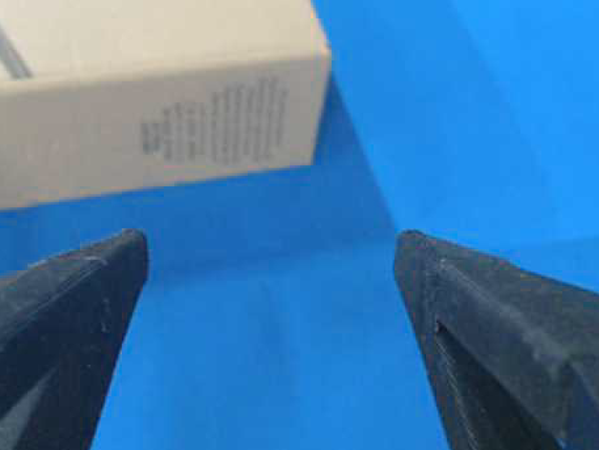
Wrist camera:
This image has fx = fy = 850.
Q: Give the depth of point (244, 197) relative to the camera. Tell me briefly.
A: Roughly 0.39 meters.
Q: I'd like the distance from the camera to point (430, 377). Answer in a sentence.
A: It's about 0.14 meters away.
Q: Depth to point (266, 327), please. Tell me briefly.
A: Estimated at 0.35 meters.
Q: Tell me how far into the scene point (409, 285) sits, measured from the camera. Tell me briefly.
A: About 0.15 meters from the camera.
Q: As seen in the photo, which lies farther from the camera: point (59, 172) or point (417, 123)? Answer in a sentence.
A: Point (417, 123) lies farther out.
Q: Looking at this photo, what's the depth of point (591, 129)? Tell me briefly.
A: 0.43 meters or so.
